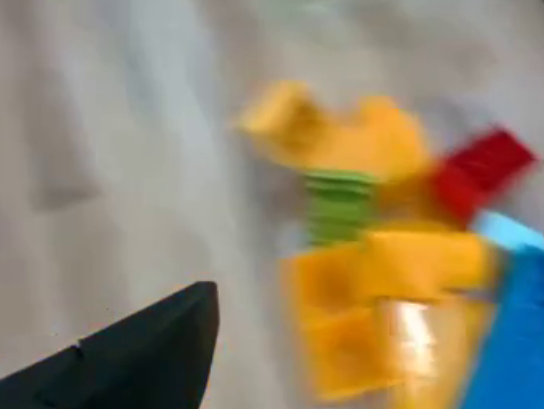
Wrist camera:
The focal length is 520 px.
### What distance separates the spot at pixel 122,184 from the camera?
~32.5 centimeters.

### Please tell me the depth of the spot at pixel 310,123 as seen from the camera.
~26.8 centimeters.

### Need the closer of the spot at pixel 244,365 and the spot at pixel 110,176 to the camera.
The spot at pixel 244,365.

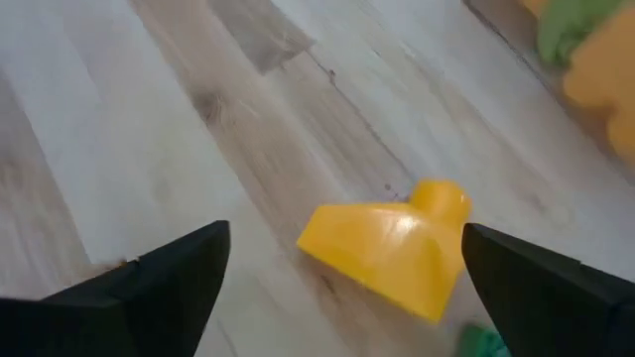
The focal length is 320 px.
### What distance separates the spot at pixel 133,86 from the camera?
~19.9 centimeters.

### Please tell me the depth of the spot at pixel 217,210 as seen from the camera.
~17.3 centimeters.

